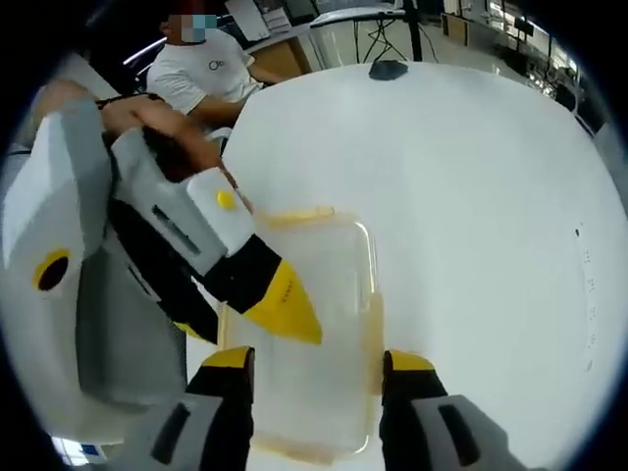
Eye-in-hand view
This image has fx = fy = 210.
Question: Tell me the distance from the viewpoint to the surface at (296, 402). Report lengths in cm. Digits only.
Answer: 16.8

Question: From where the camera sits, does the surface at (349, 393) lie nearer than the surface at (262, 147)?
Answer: Yes

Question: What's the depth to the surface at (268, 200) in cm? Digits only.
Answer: 26.1

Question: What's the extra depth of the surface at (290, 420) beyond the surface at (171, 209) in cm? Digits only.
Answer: 10.0

